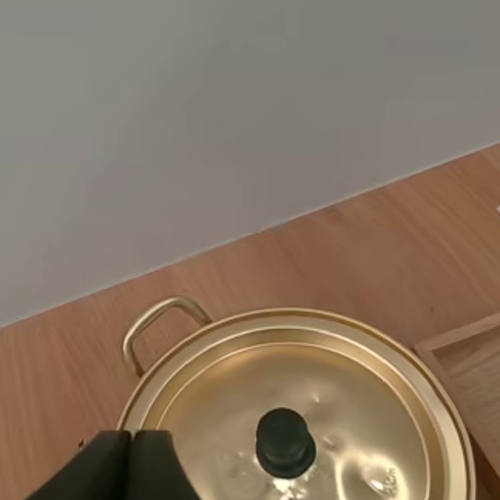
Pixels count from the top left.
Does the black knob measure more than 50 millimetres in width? no
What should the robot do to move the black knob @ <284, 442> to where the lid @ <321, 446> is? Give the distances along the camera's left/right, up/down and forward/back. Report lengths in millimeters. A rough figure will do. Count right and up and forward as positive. [21, -7, 22]
